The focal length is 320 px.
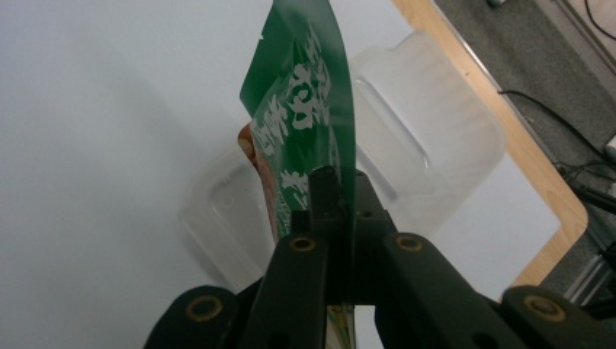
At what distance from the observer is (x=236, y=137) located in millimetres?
305

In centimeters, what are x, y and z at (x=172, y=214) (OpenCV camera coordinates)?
(-12.1, 3.5, 28.2)

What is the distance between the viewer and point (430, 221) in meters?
0.33

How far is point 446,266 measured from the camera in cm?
6.4

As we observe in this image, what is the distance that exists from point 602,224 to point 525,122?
0.54 meters

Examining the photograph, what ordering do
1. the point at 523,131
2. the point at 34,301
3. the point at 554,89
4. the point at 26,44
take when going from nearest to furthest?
1. the point at 34,301
2. the point at 26,44
3. the point at 523,131
4. the point at 554,89

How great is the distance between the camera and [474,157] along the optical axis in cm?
27.9

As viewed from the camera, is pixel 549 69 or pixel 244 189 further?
pixel 549 69

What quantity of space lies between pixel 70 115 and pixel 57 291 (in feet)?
0.49

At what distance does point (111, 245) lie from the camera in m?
0.27

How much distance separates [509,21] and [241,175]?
4.587 ft

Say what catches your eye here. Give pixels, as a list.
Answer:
- clear container (224, 211)
- packet (308, 109)

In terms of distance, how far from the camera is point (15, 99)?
27.0 centimetres

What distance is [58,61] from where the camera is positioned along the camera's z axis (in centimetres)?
28.1

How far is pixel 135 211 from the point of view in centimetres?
27.8

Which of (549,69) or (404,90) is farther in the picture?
(549,69)

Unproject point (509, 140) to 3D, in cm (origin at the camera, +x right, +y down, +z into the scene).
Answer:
(25.3, -4.4, 39.1)

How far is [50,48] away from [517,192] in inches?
19.78
